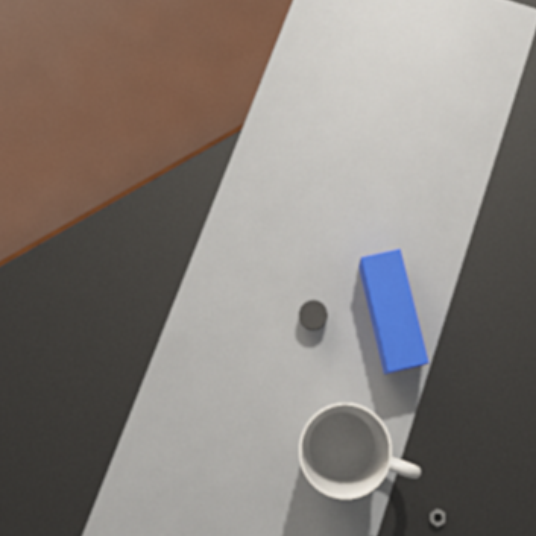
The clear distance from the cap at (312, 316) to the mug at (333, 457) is 76 millimeters.
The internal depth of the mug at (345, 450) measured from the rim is 83 millimeters.
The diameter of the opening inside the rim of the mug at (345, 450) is 72 millimeters.
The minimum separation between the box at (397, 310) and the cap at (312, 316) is 40 millimeters.
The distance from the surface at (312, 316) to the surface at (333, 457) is 131 millimeters.
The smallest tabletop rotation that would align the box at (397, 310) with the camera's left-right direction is 78 deg.
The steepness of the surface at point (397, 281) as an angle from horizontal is 0 deg.
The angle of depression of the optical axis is 79 deg.
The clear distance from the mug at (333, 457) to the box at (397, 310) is 41 millimeters.
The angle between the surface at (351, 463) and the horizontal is 0 deg.
